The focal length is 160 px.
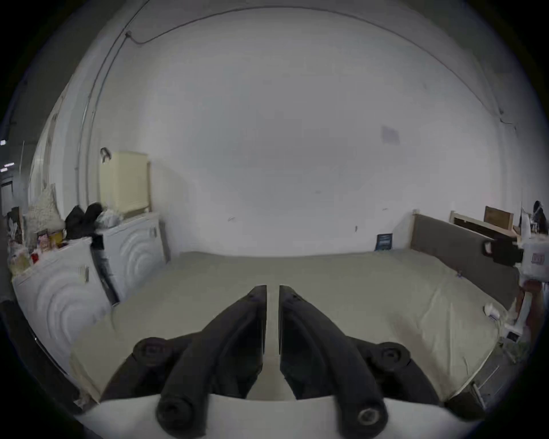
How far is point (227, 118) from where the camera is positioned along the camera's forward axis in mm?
1037

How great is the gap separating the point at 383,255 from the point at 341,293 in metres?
0.657

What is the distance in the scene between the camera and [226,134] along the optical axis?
3.493ft

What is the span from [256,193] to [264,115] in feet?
1.930

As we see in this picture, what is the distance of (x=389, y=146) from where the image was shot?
1.041 metres

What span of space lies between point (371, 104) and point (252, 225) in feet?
4.635

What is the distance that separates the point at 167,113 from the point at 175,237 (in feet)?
3.604

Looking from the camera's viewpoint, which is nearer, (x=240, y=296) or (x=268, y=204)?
(x=240, y=296)

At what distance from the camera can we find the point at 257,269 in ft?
3.204

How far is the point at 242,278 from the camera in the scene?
0.873m

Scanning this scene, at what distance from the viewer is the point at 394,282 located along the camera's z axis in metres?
0.709

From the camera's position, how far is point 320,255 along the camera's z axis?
118.4 cm

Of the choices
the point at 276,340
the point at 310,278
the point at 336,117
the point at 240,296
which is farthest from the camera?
the point at 336,117

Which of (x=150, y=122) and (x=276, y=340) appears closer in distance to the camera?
(x=276, y=340)

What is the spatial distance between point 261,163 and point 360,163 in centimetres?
75.3

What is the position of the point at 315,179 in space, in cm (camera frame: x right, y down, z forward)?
(29.3, -29.3, 112.3)

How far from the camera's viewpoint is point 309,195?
1148 millimetres

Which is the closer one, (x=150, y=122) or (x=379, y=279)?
(x=379, y=279)

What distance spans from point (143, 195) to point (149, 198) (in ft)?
0.494

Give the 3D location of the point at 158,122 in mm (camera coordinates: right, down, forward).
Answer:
(-1037, -874, 1026)

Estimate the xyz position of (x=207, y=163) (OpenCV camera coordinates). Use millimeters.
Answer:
(-507, -425, 1111)

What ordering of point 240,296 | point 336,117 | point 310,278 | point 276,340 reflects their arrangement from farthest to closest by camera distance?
point 336,117 → point 310,278 → point 240,296 → point 276,340

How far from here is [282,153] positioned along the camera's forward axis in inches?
42.90
